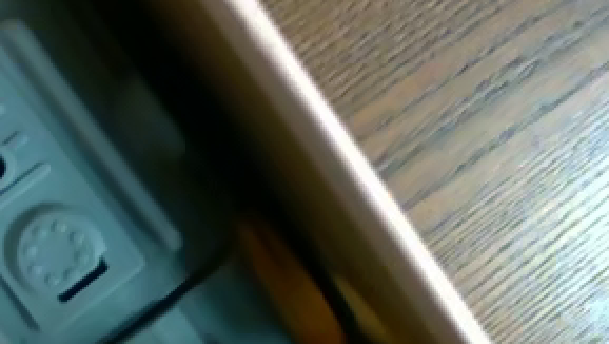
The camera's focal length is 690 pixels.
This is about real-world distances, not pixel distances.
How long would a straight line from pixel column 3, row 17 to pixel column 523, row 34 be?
It comes to 134 mm.

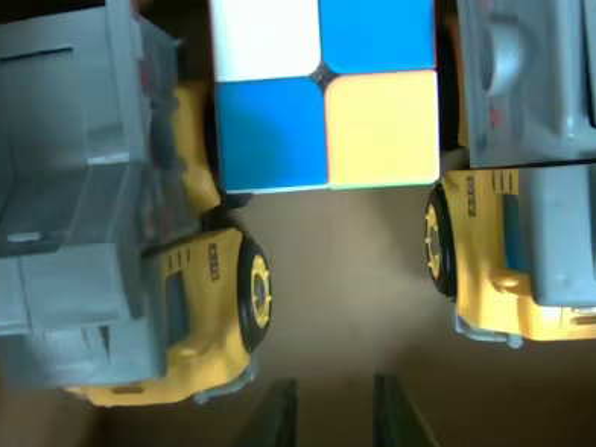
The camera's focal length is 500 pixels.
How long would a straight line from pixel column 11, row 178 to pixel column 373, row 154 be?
It comes to 79 mm.

